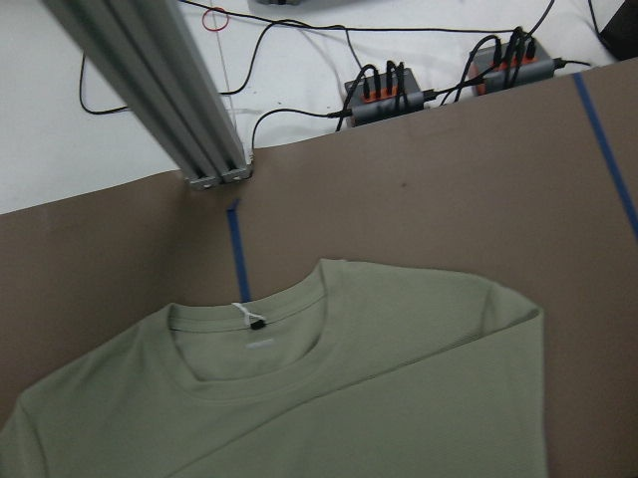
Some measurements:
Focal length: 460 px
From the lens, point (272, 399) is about 441 millimetres away.
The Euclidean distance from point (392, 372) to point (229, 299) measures 177 millimetres.
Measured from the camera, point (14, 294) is 484 millimetres away.
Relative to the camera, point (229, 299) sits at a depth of 470 millimetres.
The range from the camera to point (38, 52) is 689 millimetres.
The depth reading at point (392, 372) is 440 millimetres.
